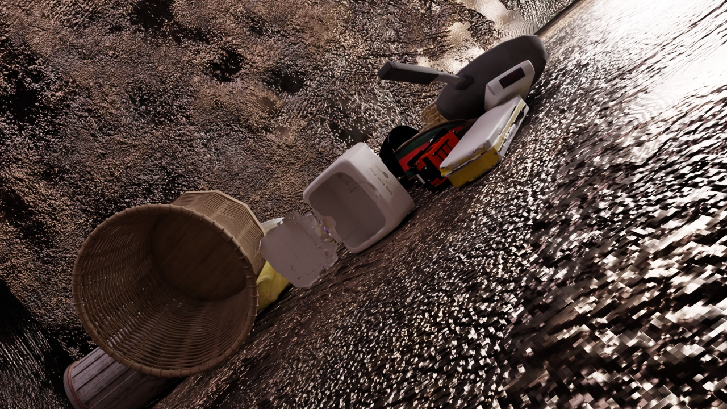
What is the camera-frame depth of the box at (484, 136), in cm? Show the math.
Opposite edges: (523, 100), (452, 184)
Actual size across the view ≈ 12.7 cm
Size in pixels = √((523 − 452)² + (184 − 100)²) = 110 px
Focal length ≈ 520 px
Distance from the camera = focal length × actual size / size in pixels = 520 × 12.7 / 110 = 60.0 cm
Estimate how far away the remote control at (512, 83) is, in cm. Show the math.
Opposite edges: (484, 102), (535, 73)
Actual size across the view ≈ 7.8 cm
Size in pixels = √((535 − 484)² + (102 − 73)²) = 59 px
Distance from the camera = focal length × actual size / size in pixels = 520 × 7.8 / 59 = 68.7 cm
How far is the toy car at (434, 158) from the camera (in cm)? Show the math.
Opposite edges: (418, 179), (459, 138)
Actual size across the view ≈ 7.0 cm
Size in pixels = √((459 − 418)² + (179 − 138)²) = 58 px
Distance from the camera = focal length × actual size / size in pixels = 520 × 7.0 / 58 = 62.8 cm
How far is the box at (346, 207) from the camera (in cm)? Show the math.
Opposite edges: (280, 274), (392, 172)
Actual size across the view ≈ 18.8 cm
Size in pixels = √((392 − 280)² + (274 − 172)²) = 151 px
Distance from the camera = focal length × actual size / size in pixels = 520 × 18.8 / 151 = 64.7 cm
